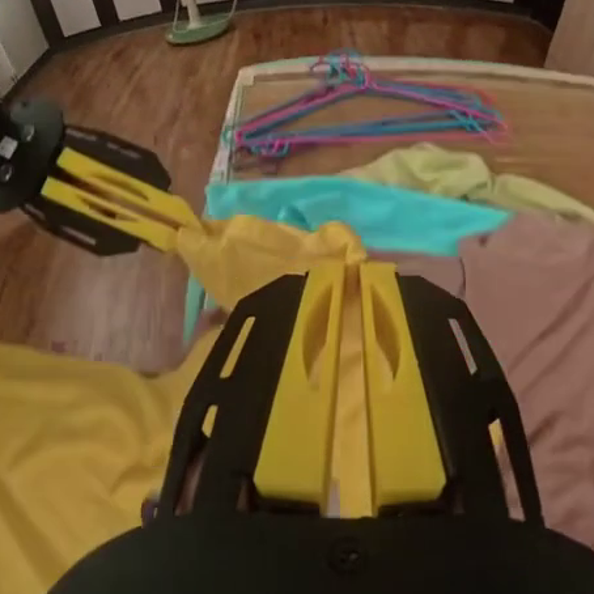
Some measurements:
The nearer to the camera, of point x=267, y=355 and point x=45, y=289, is point x=267, y=355.
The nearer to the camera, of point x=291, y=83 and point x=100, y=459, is point x=100, y=459.
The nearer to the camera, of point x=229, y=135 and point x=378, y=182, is point x=378, y=182.
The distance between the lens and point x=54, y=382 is 32 centimeters.
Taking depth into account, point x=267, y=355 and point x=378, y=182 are 43 centimeters apart.
